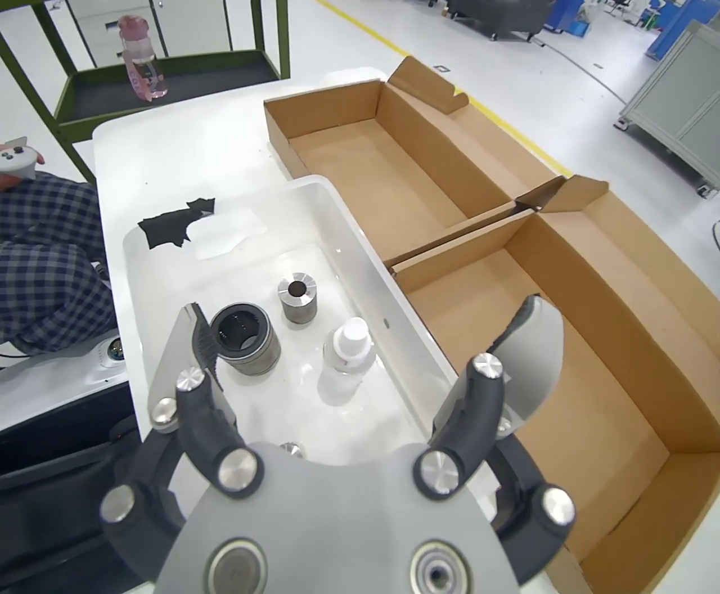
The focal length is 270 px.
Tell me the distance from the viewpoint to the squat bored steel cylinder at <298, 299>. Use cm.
26.2 centimeters.
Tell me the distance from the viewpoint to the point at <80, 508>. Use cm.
40.4 centimeters.
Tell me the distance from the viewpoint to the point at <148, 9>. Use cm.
116.7 centimeters.
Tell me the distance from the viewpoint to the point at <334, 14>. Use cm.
239.2 centimeters.
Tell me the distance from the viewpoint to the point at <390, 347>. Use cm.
27.3 centimeters.
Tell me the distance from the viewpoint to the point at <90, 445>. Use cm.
50.6 centimeters.
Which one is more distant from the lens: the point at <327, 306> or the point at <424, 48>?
The point at <424, 48>.
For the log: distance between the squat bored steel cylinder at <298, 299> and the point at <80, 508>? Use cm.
56.7 centimeters.
